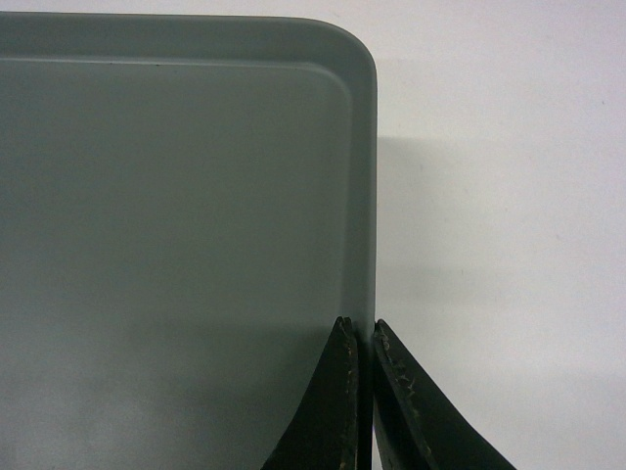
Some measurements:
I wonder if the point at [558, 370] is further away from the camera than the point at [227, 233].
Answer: yes
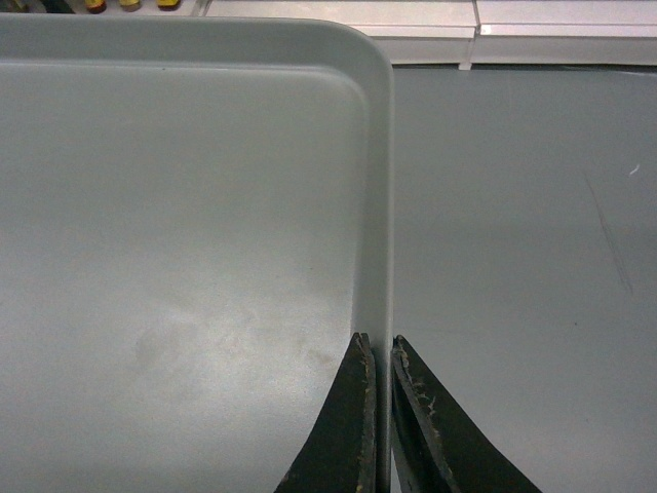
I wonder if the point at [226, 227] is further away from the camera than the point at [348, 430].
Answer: yes
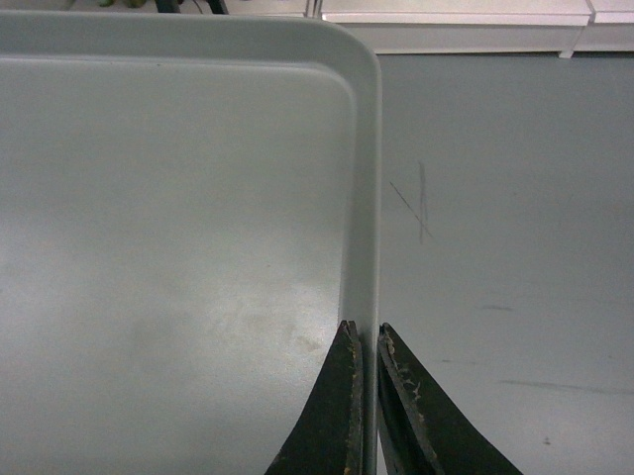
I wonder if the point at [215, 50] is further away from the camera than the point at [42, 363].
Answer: yes
